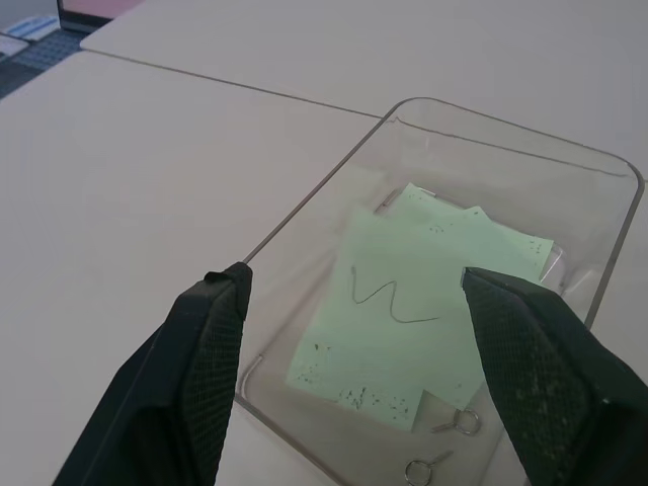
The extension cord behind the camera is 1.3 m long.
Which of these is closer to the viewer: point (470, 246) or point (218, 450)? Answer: Point (218, 450)
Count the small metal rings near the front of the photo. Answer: Two rings.
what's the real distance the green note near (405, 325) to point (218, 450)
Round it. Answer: Around 11 centimeters
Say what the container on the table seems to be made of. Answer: It seems to be made of clear plastic.
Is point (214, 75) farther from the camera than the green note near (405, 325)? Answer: Yep
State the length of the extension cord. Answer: The extension cord is 1.3 m long.
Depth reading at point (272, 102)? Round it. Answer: Around 29 centimeters
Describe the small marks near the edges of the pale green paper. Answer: They are scattered dark specks.
